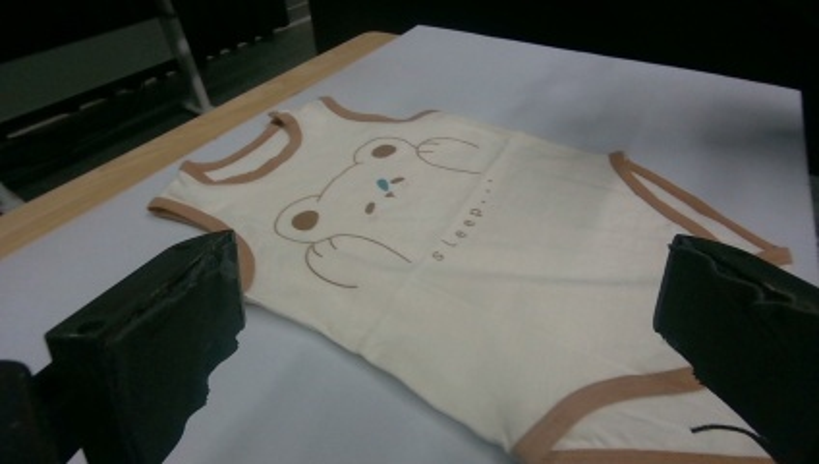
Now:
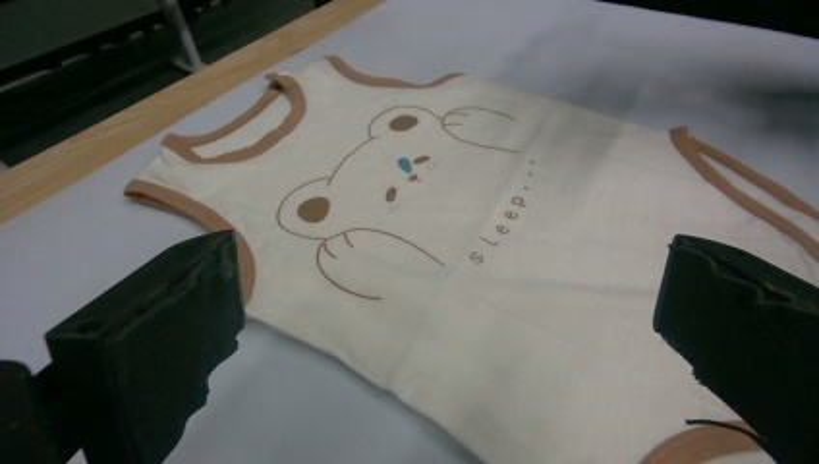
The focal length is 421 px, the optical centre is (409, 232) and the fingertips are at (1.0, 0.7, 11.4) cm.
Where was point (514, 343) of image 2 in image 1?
[464, 319]
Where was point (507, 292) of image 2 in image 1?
[460, 282]
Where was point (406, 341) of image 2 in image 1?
[376, 318]
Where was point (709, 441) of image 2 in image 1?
[613, 390]
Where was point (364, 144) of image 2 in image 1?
[349, 168]
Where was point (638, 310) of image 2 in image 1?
[569, 294]
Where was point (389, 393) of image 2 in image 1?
[359, 356]
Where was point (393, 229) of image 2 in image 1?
[370, 234]
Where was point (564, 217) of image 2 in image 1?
[514, 224]
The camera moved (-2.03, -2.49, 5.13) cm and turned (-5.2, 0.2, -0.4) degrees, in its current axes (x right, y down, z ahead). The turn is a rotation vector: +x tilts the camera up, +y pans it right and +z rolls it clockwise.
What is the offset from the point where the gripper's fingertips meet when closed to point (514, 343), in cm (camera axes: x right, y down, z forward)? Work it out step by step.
Same point in image 1: (464, 319)
Lens distortion: small
Without the rotation = (464, 319) rotated by (5.2, -0.2, 0.4) degrees = (461, 280)
Shift in y = 280 − 343 = -63 px
Pixels from centre = 280 − 232 = 48 px
Depth = (focal length × move down − pixels from centre × move ahead) ÷ shift = (421 × (-2.49) − 48 × 5.13) ÷ (-63) = (-1048.29 − 246.24) ÷ (-63) = -1294.53 ÷ (-63) = 20.5 cm
Right of the camera = (x − centre x) × depth ÷ focal length = (514 − 409) × 20.5 ÷ 421 = 5.1 cm
Down from the camera = (y − centre y) × depth ÷ focal length = (343 − 232) × 20.5 ÷ 421 = 5.4 cm
Offset = (right, down, depth) − fingertips = (5.1, 5.4, 20.5) − (1.0, 0.7, 11.4) = (4.1, 4.7, 9.1) cm
Between the fingers? no
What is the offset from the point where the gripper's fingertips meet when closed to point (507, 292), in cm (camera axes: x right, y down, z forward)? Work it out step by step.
Same point in image 1: (460, 282)
Lens distortion: small
Without the rotation = (460, 282) rotated by (5.2, -0.2, 0.4) degrees = (458, 244)
Shift in x = 458 − 507 = -49 px
Pixels from centre = 458 − 409 = 49 px
Depth = (focal length × move right − pixels from centre × move ahead) ÷ shift = (421 × (-2.03) − 49 × 5.13) ÷ (-49) = (-854.63 − 251.37) ÷ (-49) = -1106 ÷ (-49) = 22.6 cm
Right of the camera = (x − centre x) × depth ÷ focal length = (507 − 409) × 22.6 ÷ 421 = 5.3 cm
Down from the camera = (y − centre y) × depth ÷ focal length = (292 − 232) × 22.6 ÷ 421 = 3.2 cm
Offset = (right, down, depth) − fingertips = (5.3, 3.2, 22.6) − (1.0, 0.7, 11.4) = (4.3, 2.5, 11.2) cm
Between the fingers? no
